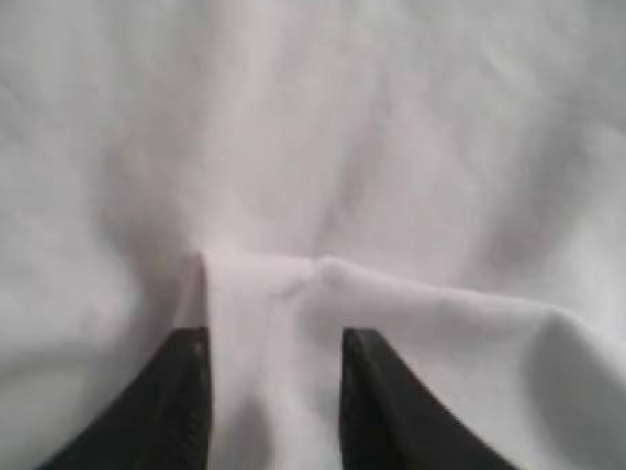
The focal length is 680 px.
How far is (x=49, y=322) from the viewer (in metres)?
0.134

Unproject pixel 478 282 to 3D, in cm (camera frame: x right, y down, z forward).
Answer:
(3.6, 1.0, 15.3)

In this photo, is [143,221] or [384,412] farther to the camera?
[143,221]

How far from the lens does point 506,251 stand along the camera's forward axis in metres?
0.153

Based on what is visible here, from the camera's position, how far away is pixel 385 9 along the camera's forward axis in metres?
0.138

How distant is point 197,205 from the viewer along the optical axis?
0.139 metres

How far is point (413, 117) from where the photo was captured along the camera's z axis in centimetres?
14.3

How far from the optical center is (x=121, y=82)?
5.15 inches

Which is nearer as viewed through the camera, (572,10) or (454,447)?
(454,447)

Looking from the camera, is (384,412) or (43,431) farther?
(43,431)

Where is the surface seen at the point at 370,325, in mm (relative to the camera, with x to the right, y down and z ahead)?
(12, 19, 150)

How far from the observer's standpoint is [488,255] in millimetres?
153

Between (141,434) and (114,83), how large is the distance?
0.074 metres

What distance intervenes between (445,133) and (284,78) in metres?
0.036

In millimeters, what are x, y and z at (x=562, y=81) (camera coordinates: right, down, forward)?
(53, -33, 147)

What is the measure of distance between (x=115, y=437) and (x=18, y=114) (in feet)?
0.246

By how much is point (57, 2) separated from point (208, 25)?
0.094 feet

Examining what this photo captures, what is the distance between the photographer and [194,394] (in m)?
0.099

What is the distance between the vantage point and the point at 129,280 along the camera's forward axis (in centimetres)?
13.9

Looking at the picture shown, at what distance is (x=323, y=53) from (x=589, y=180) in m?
0.064

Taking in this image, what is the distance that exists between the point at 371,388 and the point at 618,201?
0.086 meters
